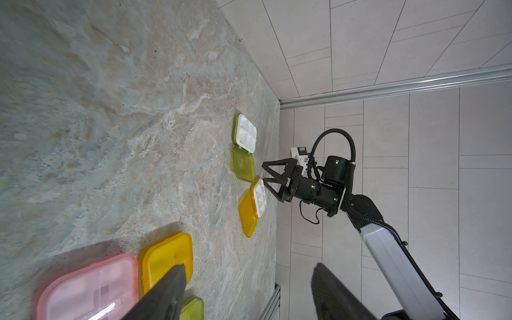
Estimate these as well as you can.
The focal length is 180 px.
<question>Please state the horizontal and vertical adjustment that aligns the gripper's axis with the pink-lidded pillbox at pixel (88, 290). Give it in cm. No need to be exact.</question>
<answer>Left 14 centimetres and down 7 centimetres</answer>
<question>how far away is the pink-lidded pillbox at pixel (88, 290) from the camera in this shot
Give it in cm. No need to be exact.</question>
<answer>About 16 centimetres</answer>
